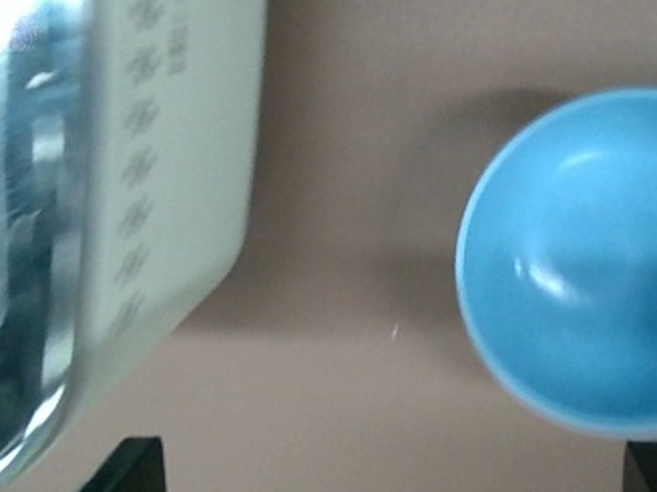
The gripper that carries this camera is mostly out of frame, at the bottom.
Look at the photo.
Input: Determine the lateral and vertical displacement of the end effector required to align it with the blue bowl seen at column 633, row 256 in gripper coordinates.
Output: right: 0.093 m, up: 0.020 m
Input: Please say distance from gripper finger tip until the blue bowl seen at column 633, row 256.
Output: roughly 0.198 m
